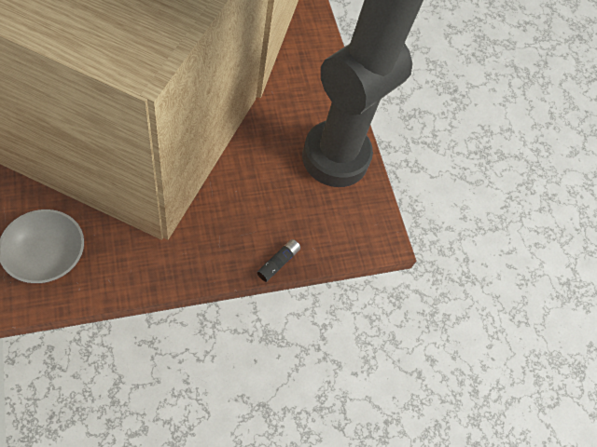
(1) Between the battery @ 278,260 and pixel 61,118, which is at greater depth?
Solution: battery @ 278,260
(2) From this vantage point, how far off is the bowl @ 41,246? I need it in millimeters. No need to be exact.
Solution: 783
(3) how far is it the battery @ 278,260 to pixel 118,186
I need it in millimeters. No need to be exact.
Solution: 216
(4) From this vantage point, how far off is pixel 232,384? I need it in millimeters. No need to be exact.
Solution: 1554
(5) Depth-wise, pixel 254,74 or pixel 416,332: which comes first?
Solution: pixel 254,74
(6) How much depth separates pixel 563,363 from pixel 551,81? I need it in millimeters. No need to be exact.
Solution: 473
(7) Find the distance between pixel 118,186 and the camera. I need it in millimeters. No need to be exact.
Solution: 734
